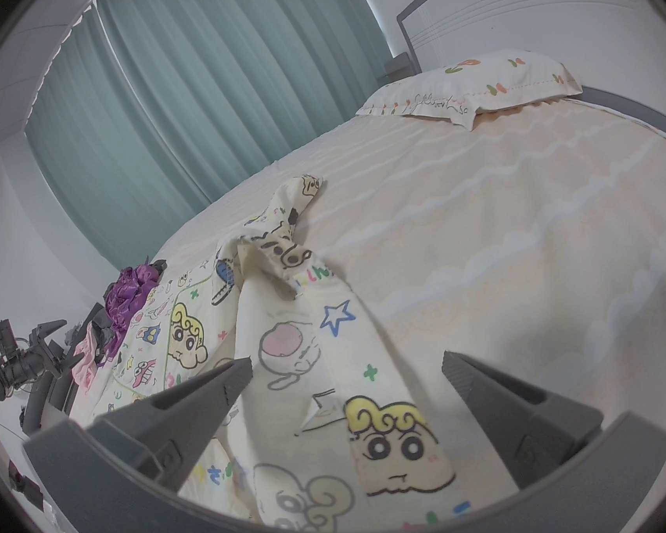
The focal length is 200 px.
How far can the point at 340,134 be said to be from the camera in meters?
0.65

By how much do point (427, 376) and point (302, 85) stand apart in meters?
1.53

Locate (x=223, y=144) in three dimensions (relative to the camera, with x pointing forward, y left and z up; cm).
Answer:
(116.0, 76.5, 83.1)

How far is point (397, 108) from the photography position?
0.48 m

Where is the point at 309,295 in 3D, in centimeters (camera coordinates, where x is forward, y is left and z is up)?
(13.8, 1.6, -2.0)

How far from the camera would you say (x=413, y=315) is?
0.10 metres

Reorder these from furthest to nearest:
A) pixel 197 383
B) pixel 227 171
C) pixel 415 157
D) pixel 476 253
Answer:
pixel 227 171
pixel 415 157
pixel 476 253
pixel 197 383

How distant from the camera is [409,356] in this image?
9.1 centimetres

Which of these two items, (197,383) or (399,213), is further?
(399,213)

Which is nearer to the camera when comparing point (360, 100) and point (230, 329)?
point (230, 329)

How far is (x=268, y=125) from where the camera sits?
3.716 feet

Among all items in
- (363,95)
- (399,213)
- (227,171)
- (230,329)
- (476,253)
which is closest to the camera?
(476,253)

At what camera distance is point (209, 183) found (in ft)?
4.31

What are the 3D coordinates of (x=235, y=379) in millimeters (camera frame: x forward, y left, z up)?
(79, 44, -50)

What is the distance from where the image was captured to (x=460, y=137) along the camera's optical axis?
0.23 m

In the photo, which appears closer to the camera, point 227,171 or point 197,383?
point 197,383

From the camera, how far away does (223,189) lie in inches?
53.68

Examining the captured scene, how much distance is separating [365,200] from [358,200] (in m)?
0.01

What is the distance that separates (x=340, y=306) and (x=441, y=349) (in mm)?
63

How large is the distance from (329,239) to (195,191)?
1.64 metres

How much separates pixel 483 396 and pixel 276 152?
5.005ft

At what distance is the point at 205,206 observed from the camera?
1.42 metres

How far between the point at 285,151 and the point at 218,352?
4.718 feet
